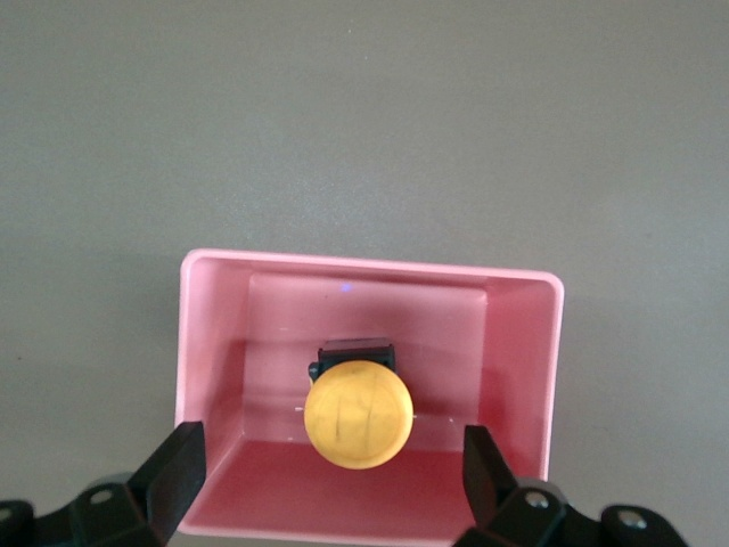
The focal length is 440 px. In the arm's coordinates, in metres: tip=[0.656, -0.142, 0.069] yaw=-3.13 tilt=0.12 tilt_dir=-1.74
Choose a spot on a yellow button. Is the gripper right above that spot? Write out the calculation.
Yellow button: at (358, 410)
Where the gripper would land: (338, 435)
Gap right in the picture ≈ 0.008 m
Gap up in the picture ≈ 0.012 m
Picture right, in the arm's axes = (cos(yaw), sin(yaw)) = (cos(-3.13), sin(-3.13)) = (-1.000, -0.012)
Picture up, in the arm's axes = (-sin(yaw), cos(yaw)) = (0.012, -1.000)
Move = gap right × picture right + gap up × picture up = 0.008 × (-1.000, -0.012) + 0.012 × (0.012, -1.000) = (-0.008, -0.012) m
Target = tip + move = (0.656, -0.142) + (-0.008, -0.012) = (0.648, -0.154) m
Distance to move = √((-0.008)² + (-0.012)²) = 0.014 m
Lined up (within 0.02 m)? 0.014 < 0.02, so yes
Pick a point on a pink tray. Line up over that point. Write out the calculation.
Pink tray: at (472, 331)
Where the gripper would land: (338, 435)
Gap right in the picture ≈ 0.070 m
Gap up in the picture ≈ 0.028 m
Picture right, in the arm's axes = (cos(yaw), sin(yaw)) = (cos(-3.13), sin(-3.13)) = (-1.000, -0.012)
Picture up, in the arm's axes = (-sin(yaw), cos(yaw)) = (0.012, -1.000)
Move = gap right × picture right + gap up × picture up = 0.070 × (-1.000, -0.012) + 0.028 × (0.012, -1.000) = (-0.070, -0.029) m
Target = tip + move = (0.656, -0.142) + (-0.070, -0.029) = (0.586, -0.171) m
Distance to move = √((-0.070)² + (-0.029)²) = 0.076 m
Lined up to begin with (within 0.02 m)? 0.076 ≥ 0.02, so no
